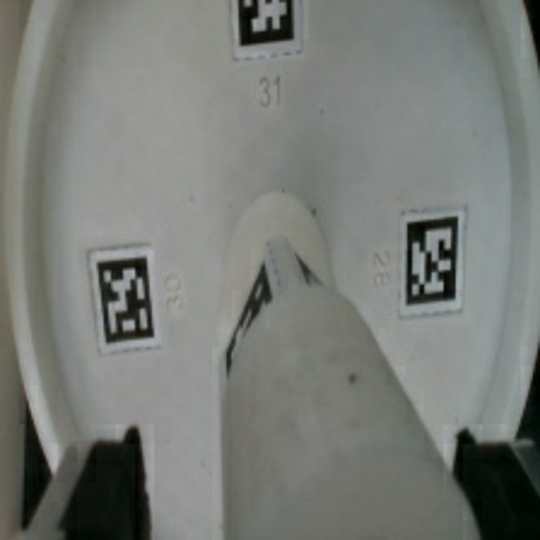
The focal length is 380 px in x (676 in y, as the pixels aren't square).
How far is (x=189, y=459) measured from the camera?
0.167 metres

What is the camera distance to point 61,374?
0.514ft

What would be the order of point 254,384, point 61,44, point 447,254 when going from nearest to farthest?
1. point 254,384
2. point 61,44
3. point 447,254

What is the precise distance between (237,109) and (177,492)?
0.098 metres

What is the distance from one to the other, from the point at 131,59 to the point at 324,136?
7.4 centimetres

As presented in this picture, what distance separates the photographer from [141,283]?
15.6 cm

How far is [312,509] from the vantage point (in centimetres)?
6.1

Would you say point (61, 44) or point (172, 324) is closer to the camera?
point (61, 44)

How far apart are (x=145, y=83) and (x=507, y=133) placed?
0.136 meters

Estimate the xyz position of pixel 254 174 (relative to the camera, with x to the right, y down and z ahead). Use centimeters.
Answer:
(-0.8, -2.0, 14.9)

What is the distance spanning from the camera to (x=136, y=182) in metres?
0.149

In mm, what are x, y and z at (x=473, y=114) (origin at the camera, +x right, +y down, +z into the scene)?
(76, -32, 145)

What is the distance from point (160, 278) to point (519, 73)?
141mm

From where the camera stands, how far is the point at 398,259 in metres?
0.155

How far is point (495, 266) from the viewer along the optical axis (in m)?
0.155

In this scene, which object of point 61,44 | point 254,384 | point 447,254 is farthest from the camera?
point 447,254

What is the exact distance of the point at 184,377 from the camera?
0.162 m

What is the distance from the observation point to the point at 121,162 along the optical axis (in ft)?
0.484

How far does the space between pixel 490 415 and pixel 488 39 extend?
84 millimetres

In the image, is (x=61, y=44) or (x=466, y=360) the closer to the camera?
(x=61, y=44)

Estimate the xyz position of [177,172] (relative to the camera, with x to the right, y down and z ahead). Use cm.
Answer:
(-3.8, -2.1, 14.9)

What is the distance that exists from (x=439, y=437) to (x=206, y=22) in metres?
0.137
